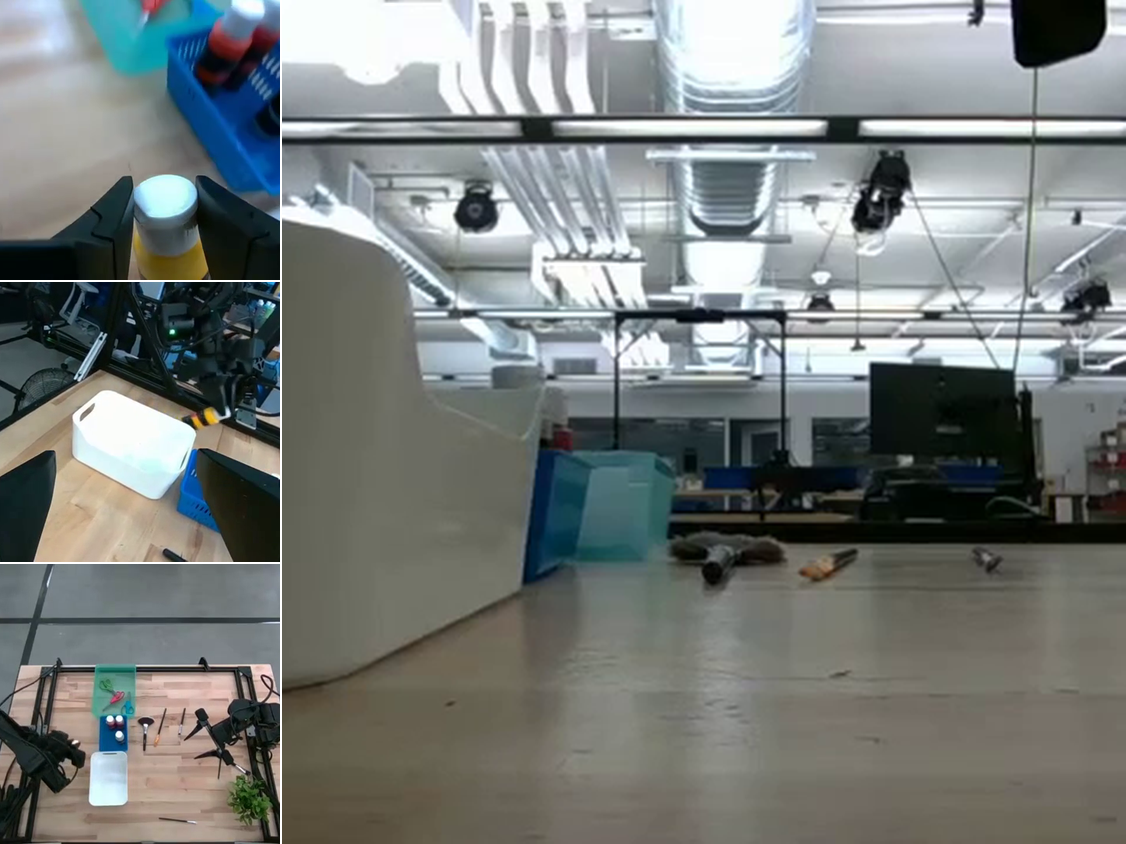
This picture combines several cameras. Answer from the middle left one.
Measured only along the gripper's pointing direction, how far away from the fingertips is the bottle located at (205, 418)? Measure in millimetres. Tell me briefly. 362 mm more.
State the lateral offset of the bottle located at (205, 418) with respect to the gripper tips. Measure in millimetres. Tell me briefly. 176 mm to the right, roughly.
